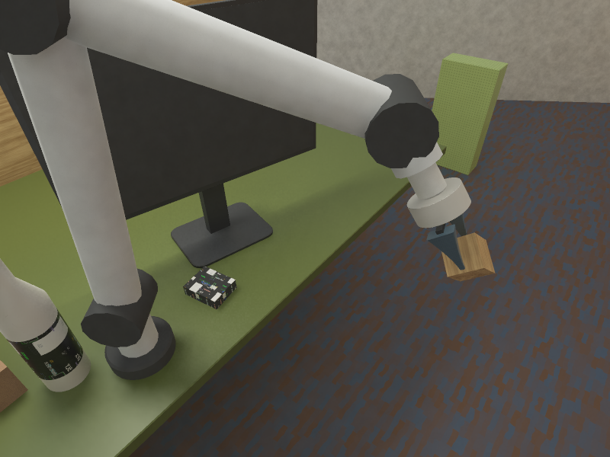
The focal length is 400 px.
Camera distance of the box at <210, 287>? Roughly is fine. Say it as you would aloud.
eighty-four centimetres

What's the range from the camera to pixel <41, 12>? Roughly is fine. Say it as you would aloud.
thirty-four centimetres

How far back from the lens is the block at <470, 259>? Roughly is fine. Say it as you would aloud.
fifty-six centimetres

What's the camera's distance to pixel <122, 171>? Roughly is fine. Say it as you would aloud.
seventy-six centimetres

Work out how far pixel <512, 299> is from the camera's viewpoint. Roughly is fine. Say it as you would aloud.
one hundred eighty-one centimetres

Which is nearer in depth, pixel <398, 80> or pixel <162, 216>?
pixel <398, 80>

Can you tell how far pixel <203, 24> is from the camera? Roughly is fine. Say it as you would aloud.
forty centimetres

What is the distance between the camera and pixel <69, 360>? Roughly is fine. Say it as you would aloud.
sixty-seven centimetres

